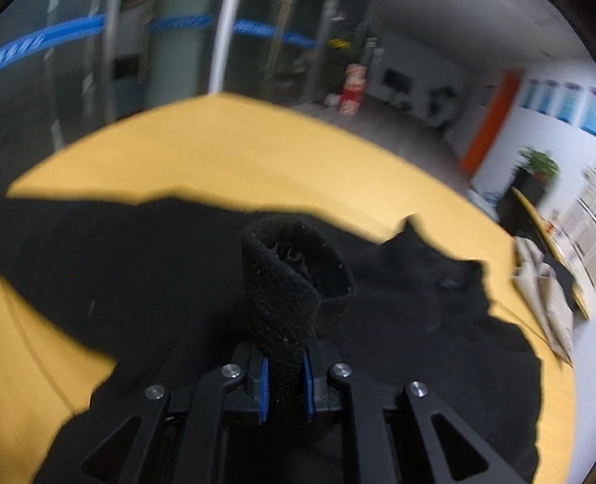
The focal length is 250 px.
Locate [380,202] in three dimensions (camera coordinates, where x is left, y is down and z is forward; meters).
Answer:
(-0.171, -0.083, 0.494)

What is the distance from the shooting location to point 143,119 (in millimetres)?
545

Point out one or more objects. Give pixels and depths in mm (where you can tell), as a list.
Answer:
- folded beige garment (543, 290)
- table (251, 152): 503 mm

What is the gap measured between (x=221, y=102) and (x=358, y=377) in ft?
2.984

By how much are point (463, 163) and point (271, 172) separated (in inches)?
213.28

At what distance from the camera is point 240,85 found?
216.6 cm

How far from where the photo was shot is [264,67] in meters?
2.323

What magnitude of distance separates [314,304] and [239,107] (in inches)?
32.44

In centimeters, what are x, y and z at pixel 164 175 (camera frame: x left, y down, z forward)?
(22.9, -11.9, 37.7)

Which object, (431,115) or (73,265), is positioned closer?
(73,265)

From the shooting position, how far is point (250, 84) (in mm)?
2308

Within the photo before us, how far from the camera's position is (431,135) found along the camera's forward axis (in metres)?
5.482

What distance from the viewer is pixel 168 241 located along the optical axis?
0.265m

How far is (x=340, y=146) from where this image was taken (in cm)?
66.5

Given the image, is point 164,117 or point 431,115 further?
point 431,115

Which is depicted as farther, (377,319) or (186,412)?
(377,319)

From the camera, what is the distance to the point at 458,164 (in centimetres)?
437.4

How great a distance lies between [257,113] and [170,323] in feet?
2.343
